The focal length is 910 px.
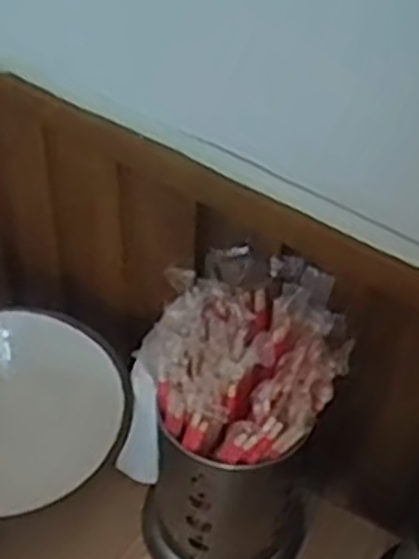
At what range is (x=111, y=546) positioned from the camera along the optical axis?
649mm

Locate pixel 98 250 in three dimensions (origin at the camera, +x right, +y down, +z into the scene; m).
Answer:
(-0.082, -0.021, 0.671)

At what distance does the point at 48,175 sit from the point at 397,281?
26.3cm

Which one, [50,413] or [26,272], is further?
[26,272]

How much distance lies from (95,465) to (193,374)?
21.0cm

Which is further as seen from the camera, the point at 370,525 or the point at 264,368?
the point at 370,525

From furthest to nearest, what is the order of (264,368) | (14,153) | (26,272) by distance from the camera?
(26,272)
(14,153)
(264,368)

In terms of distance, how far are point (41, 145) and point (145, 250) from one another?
0.10m

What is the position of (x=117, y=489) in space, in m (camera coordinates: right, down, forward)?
(-0.069, 0.157, 0.673)

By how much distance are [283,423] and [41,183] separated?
0.887 ft

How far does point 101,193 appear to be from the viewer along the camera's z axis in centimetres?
62.1

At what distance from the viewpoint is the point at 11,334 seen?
2.208 ft

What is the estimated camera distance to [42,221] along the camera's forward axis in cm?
68.6

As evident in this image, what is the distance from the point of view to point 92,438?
675 mm

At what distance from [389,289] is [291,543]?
234mm

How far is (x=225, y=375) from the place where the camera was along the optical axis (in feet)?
1.64

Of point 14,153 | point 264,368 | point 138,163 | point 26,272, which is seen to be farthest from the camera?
point 26,272

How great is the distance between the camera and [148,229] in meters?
0.62

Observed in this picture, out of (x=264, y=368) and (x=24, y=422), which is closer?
(x=264, y=368)

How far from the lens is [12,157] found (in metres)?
0.65

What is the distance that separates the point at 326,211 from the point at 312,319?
0.208 feet

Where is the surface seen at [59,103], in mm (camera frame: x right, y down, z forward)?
(-95, -110, 584)

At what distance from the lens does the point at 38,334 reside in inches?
26.68
